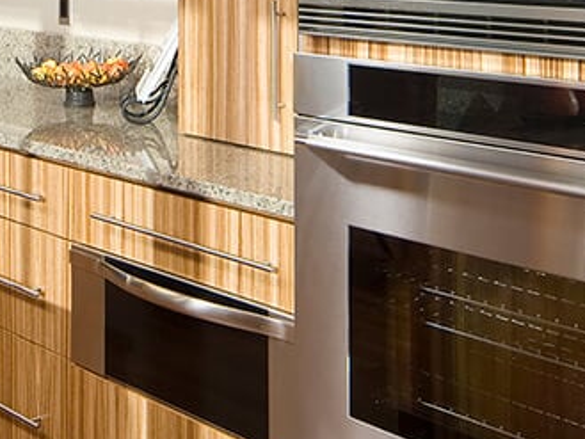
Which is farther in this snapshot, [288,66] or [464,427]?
[288,66]

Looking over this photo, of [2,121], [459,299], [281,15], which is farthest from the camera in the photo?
[2,121]

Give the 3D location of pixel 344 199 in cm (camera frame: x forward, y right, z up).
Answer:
(216, 8, 3)

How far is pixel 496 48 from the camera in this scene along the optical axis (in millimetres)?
1963

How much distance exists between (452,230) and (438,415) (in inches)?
11.8

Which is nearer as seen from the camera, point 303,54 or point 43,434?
point 303,54

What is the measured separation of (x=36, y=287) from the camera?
2.85 m

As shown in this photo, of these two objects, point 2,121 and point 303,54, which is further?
point 2,121

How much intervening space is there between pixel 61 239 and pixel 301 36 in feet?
2.58

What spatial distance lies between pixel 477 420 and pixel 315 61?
620 mm

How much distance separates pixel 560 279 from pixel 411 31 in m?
0.44

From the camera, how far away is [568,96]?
1872mm

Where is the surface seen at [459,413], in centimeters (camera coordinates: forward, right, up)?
(209, 25, -29)

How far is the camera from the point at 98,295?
8.79 ft

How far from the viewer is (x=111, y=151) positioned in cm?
268

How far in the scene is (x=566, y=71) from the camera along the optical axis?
6.21ft

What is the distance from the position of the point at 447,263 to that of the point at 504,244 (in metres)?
0.13

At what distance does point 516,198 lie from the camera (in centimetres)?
193

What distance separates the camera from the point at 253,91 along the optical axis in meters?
2.65

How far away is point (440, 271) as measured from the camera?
207 cm

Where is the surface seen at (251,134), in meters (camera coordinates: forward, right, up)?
(2.68, -0.08, 0.17)

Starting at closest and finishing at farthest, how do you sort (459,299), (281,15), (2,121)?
(459,299) < (281,15) < (2,121)

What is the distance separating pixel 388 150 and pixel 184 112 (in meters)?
0.83
